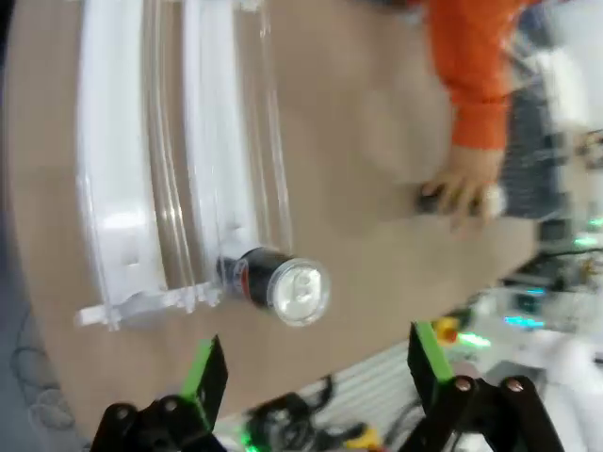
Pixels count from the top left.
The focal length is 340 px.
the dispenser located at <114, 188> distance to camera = 30.8 centimeters
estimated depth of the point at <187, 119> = 34.5 centimeters
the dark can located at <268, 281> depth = 26.6 centimeters
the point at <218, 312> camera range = 38.9 centimeters
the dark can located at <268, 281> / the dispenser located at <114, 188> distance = 19.3 centimeters
